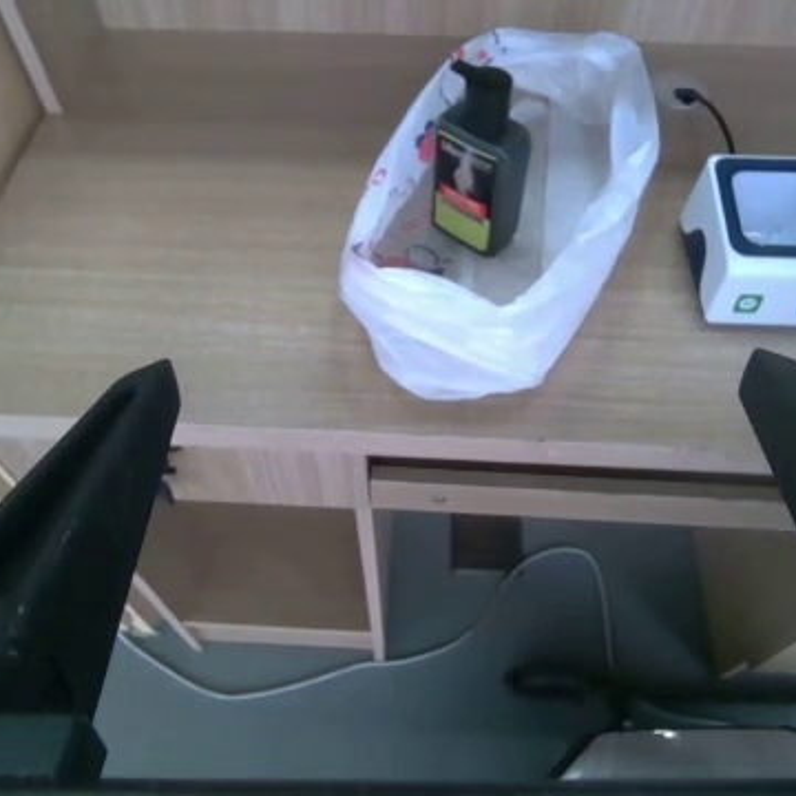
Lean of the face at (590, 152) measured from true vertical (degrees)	77
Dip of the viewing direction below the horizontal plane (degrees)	56
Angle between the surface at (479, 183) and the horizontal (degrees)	89
